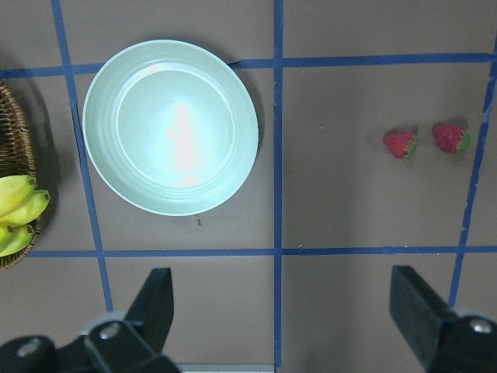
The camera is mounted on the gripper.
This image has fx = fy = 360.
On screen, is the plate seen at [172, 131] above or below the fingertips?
above
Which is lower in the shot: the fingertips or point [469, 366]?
point [469, 366]
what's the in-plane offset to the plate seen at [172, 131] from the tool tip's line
left by 11.4 cm, then up by 4.5 cm
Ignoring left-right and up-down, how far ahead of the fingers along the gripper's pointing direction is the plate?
about 27.7 cm
